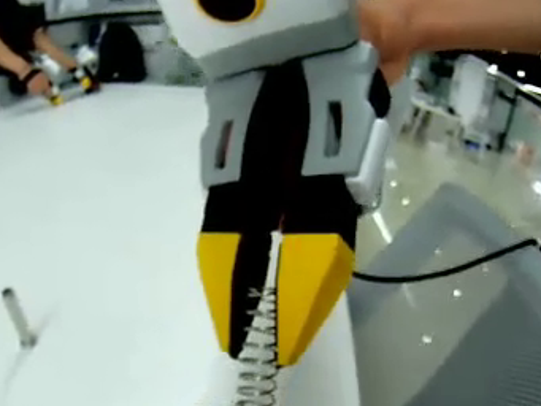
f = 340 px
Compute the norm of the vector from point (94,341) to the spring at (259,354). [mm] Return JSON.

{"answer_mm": 188}

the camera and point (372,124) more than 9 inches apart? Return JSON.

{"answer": false}

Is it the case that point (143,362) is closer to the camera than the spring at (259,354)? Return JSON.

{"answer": false}

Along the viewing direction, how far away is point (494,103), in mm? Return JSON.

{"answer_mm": 4716}

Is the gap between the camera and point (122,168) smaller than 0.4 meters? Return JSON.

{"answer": false}

